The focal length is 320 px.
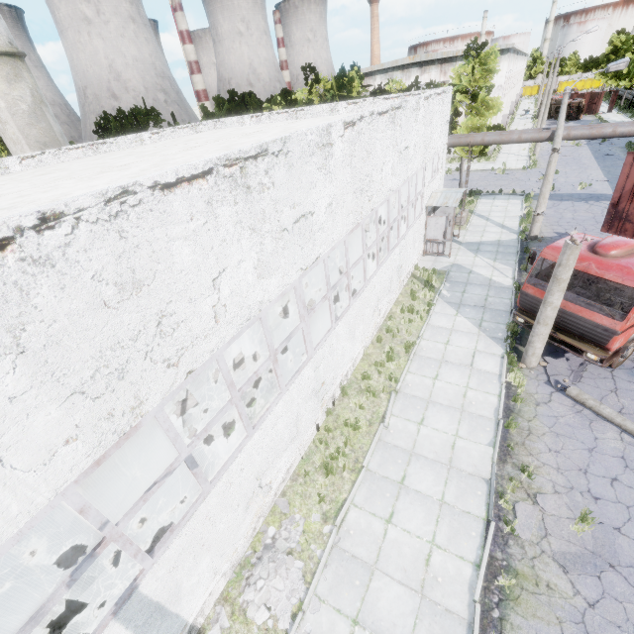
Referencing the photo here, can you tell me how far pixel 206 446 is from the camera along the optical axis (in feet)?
32.4

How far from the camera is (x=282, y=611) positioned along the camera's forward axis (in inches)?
255

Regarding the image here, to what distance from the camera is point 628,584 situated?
6.20 m

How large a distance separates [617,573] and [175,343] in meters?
9.55

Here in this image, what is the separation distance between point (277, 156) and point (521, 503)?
942 cm

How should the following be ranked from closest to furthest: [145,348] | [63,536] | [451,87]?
[145,348]
[63,536]
[451,87]

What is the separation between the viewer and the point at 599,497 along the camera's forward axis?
294 inches

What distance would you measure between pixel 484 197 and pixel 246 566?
2860cm

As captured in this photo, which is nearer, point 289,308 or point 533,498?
point 533,498

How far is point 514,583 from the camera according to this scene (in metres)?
6.42

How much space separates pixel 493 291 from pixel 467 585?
11.9 meters

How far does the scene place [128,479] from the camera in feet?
30.5

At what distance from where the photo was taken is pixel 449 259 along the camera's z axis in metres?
18.0

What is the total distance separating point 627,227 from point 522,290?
417 centimetres

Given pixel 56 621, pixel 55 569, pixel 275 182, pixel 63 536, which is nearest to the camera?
pixel 275 182

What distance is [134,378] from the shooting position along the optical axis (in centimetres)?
421

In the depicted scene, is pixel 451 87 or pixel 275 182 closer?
pixel 275 182

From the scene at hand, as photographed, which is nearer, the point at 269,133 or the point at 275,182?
the point at 275,182

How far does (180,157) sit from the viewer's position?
12.0 metres

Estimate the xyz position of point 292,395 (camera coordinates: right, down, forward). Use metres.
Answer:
(-0.62, 2.01, 8.10)

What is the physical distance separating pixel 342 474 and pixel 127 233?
7835 millimetres

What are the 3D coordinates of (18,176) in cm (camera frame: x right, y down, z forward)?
(-1313, -616, 1394)

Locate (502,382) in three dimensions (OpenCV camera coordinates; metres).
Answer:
(6.08, 2.16, 10.38)
